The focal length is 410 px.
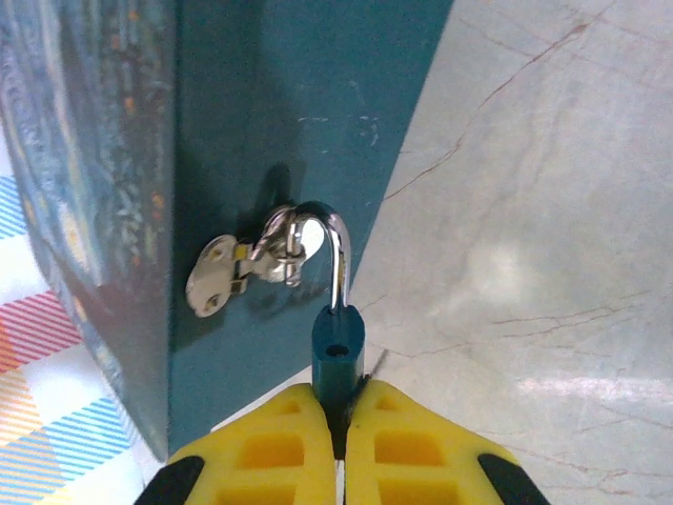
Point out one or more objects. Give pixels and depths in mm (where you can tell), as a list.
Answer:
- small blue-bodied padlock (337, 352): 84 mm
- starry-print tin box (285, 105)
- hasp (237, 268)

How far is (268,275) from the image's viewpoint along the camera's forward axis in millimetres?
100

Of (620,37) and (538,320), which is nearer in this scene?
(620,37)

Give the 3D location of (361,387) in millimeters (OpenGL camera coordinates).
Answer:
(6, -27, -85)

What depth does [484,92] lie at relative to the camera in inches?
4.05

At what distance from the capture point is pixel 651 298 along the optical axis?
0.090 meters

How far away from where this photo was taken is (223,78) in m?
0.067

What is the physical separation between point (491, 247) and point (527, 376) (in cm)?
3.8

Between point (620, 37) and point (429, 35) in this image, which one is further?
point (429, 35)

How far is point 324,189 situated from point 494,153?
4.5cm

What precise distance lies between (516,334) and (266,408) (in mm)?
74

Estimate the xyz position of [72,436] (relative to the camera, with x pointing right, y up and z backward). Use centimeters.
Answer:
(-36.6, -25.7, -57.8)

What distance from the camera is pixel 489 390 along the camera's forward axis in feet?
0.417

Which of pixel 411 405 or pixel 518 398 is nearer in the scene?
pixel 411 405

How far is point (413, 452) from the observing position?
2.80 inches

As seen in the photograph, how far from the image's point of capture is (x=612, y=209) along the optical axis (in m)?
0.091

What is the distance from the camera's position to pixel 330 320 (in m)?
0.088
